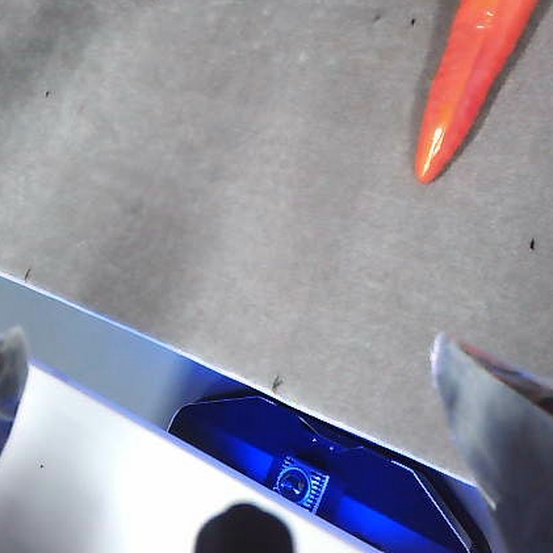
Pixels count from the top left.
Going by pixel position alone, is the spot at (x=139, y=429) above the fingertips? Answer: no
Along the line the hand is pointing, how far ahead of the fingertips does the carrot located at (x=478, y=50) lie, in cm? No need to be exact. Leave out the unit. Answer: 23
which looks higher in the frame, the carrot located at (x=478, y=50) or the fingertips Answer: the carrot located at (x=478, y=50)
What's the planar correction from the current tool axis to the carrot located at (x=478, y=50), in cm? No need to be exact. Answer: right 14 and up 5
